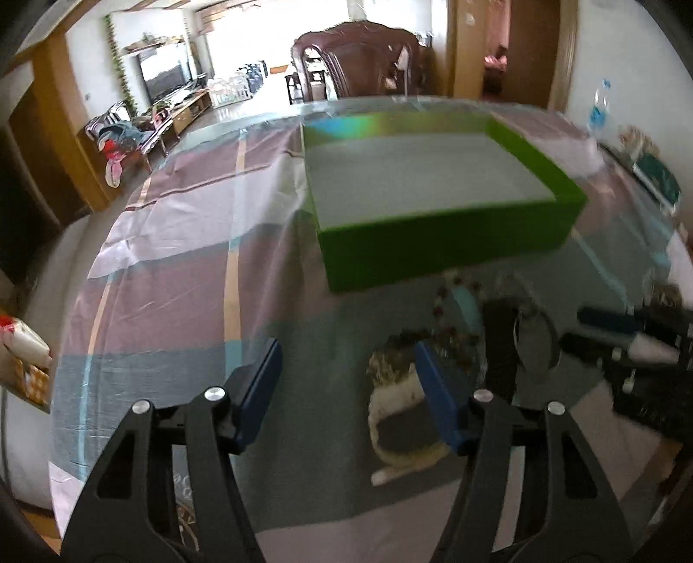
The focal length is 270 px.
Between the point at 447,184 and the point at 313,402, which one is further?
the point at 447,184

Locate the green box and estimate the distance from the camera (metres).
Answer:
[433,255], 0.203 metres

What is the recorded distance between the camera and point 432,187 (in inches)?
11.88

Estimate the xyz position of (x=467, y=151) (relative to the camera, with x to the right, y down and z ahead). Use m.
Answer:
(0.182, -0.187, 0.344)

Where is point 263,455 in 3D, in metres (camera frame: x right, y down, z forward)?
(-0.057, 0.122, 0.143)

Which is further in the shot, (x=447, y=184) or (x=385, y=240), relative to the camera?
(x=447, y=184)

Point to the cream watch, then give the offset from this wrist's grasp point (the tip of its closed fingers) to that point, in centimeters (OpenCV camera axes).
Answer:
[398,402], offset (2.8, 3.5, 0.1)

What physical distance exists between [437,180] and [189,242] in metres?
0.32

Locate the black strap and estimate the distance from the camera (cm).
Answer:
(498, 346), 15.8 cm

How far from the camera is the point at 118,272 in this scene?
0.26m

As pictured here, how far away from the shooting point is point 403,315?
205 mm

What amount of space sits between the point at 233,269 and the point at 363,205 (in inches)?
6.01

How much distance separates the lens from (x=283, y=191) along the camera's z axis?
1.017ft

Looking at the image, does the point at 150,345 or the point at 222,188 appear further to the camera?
the point at 222,188

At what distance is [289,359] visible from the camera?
0.19 meters

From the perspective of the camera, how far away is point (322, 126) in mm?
293

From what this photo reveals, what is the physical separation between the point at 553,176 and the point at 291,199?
31.3 cm

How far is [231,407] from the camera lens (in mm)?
68

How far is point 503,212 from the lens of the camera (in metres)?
0.18

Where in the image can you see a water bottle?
(600, 108)

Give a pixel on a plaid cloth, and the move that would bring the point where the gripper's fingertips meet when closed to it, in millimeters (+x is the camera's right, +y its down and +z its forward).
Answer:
(173,268), offset (-195, -42, 124)

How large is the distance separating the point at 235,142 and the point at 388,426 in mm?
529
